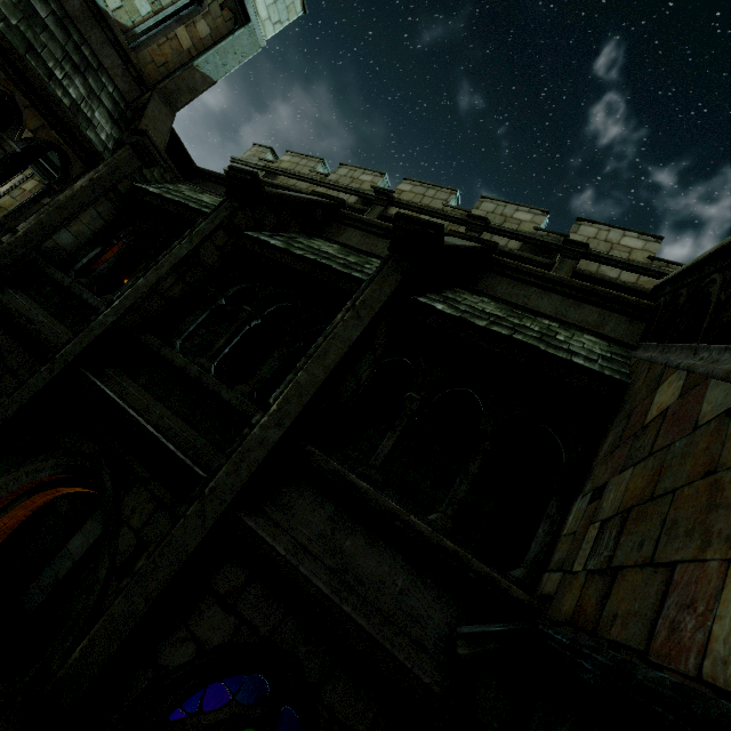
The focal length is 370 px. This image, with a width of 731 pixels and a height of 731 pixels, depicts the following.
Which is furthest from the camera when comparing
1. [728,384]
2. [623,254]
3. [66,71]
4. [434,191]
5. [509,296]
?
[434,191]

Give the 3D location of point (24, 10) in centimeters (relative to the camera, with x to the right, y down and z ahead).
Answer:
(-574, -597, 616)

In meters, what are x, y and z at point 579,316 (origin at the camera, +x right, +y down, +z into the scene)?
(3.43, -0.78, 5.85)

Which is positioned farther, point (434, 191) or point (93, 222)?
point (434, 191)

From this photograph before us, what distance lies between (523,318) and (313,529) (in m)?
4.08

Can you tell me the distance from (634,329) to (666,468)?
4494mm

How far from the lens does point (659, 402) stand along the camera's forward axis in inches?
104

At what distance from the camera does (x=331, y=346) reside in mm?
4457

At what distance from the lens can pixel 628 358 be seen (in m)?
4.75

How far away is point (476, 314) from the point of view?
504 cm

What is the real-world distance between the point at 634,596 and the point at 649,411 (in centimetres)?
164

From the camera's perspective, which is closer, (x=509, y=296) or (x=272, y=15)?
(x=509, y=296)

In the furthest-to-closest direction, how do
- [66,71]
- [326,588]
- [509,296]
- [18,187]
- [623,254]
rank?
[18,187]
[623,254]
[66,71]
[509,296]
[326,588]

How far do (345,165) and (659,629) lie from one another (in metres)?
15.9

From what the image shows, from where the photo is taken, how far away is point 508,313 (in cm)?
549

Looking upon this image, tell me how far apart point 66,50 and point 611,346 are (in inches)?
427

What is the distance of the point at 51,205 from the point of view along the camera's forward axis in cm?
702

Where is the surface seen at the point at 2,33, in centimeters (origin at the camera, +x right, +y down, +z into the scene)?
(-572, -523, 577)

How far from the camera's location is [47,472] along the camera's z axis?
474 centimetres

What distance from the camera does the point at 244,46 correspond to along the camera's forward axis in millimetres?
9914

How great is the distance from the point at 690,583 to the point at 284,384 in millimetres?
3679

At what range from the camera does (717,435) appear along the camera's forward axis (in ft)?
5.35

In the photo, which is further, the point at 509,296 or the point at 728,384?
the point at 509,296
